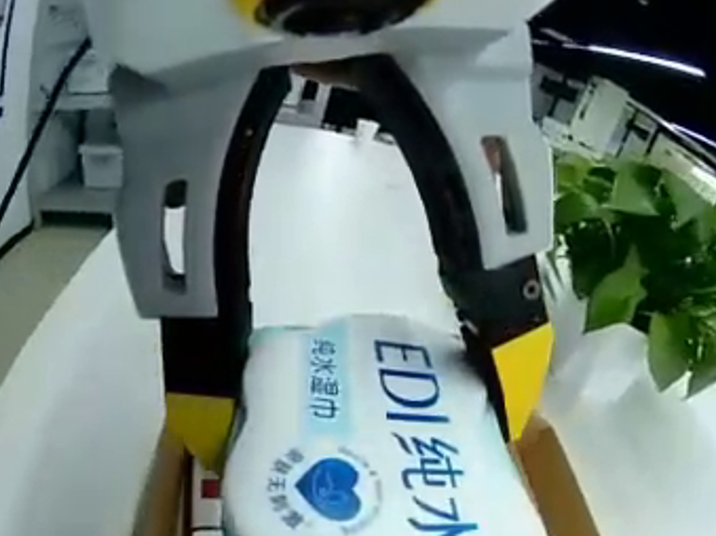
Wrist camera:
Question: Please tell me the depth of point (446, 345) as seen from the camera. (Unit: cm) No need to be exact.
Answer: The camera is 14cm from point (446, 345).

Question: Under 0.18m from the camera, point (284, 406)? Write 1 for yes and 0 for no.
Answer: 1

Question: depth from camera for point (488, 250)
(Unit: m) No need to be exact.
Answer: 0.11m from the camera.

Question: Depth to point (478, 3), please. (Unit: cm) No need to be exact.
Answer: I'd estimate 7cm.

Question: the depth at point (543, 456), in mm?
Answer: Its depth is about 332mm.

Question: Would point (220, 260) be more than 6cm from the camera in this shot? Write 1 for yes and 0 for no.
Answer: 1

